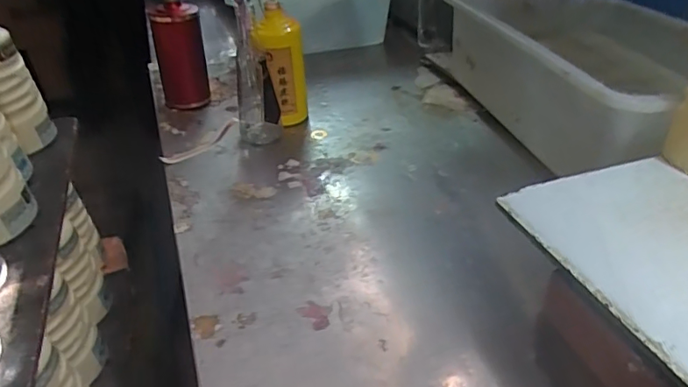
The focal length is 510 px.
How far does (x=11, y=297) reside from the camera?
53.8cm

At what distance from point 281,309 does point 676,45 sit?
79.6 centimetres

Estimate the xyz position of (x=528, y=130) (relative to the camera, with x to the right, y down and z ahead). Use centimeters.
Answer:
(27.0, -9.2, 73.1)

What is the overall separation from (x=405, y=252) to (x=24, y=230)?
448mm

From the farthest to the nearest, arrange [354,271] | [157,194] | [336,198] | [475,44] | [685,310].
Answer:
[157,194], [475,44], [336,198], [354,271], [685,310]

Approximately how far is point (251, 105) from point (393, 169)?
0.824 ft

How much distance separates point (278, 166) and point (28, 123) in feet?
1.12

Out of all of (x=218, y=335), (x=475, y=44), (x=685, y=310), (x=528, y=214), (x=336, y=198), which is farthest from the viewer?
(x=475, y=44)

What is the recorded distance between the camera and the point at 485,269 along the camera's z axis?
56.8cm

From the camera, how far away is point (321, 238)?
0.63 m

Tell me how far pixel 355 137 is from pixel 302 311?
0.36 m

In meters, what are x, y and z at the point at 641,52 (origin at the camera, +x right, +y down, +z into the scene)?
(0.515, -0.243, 0.853)

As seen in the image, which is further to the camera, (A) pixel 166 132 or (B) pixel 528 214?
(A) pixel 166 132

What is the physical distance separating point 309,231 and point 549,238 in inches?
11.85

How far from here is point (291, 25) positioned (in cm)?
72.6

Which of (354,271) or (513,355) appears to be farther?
(354,271)

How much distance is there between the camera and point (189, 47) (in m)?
0.80

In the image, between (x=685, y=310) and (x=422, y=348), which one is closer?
(x=685, y=310)

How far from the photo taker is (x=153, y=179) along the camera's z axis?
1.48 m

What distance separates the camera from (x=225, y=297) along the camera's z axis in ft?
1.82

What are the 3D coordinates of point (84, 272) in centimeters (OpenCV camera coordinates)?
(-39.3, 11.9, 78.8)

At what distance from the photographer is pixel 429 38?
1086 millimetres

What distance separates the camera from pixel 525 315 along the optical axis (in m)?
0.51
